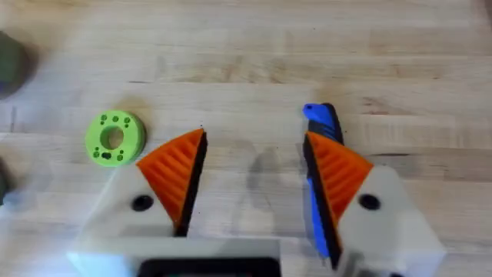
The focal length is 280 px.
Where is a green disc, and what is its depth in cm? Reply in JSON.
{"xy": [115, 121], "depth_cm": 44.0}
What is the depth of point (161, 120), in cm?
44.5
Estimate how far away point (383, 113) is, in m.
0.412
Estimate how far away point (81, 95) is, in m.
0.468
